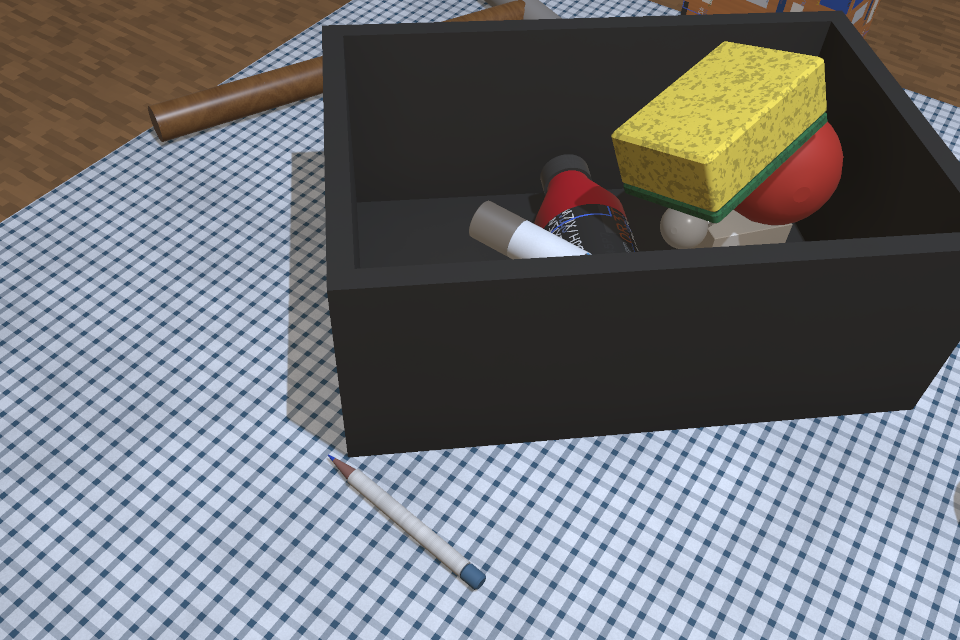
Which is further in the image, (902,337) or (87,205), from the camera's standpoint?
(87,205)

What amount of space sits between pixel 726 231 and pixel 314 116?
0.300 meters

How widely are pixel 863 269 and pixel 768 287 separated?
4.1cm

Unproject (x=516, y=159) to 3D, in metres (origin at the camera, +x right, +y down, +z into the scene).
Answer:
(0.023, -0.100, 0.551)

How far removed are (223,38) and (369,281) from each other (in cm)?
169.1

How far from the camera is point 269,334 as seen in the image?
48.9 cm

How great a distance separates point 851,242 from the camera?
380 mm

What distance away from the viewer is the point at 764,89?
42.0 cm

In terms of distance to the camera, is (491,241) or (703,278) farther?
(491,241)

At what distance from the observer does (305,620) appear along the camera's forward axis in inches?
15.04

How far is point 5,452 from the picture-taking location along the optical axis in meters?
0.431

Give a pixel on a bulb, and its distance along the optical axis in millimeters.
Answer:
[683,229], 469 millimeters

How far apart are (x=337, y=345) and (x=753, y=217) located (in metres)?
0.249

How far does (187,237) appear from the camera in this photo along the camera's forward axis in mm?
537

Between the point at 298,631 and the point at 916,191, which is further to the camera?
the point at 916,191

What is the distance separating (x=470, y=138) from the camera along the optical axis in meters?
0.535

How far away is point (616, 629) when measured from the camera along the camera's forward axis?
15.16 inches

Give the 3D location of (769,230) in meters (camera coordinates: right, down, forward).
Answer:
(0.166, -0.051, 0.507)
